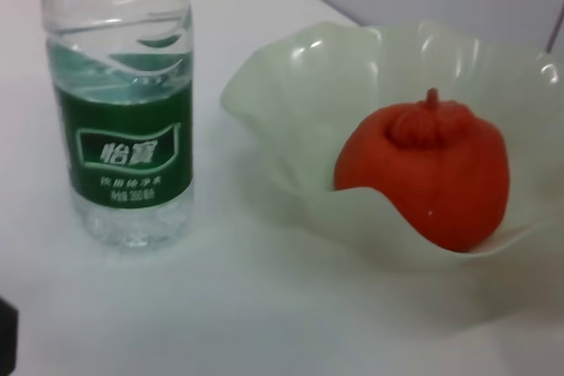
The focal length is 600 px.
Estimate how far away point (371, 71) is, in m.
0.392
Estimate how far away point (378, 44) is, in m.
0.393
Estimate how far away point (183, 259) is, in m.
0.292
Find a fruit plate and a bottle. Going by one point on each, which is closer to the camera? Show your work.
Fruit plate: pixel (305, 89), depth ≈ 37.5 cm
Bottle: pixel (120, 53), depth ≈ 22.9 cm
Comparison: 22.9 < 37.5
Closer: bottle
